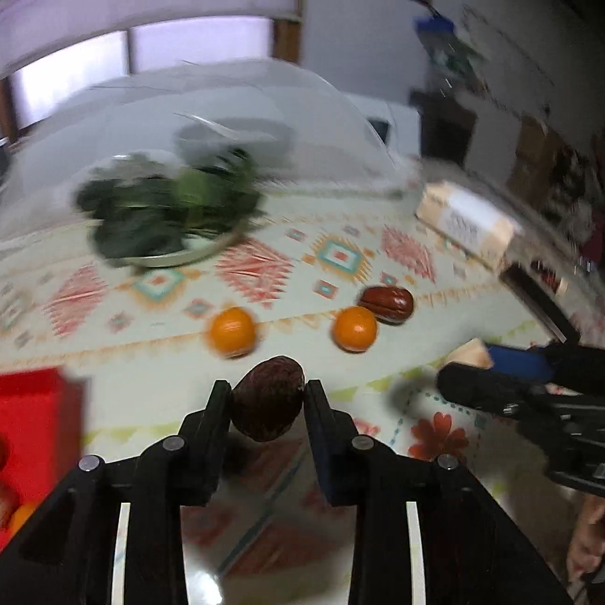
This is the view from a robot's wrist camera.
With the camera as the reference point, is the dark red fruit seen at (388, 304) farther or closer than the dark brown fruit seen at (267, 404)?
Farther
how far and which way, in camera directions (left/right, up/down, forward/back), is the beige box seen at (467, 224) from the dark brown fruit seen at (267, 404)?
10.2 inches right, 6.0 inches up, 7.1 inches forward
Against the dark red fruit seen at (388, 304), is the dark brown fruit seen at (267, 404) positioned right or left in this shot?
Left
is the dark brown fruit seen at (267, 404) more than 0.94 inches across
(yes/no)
Yes
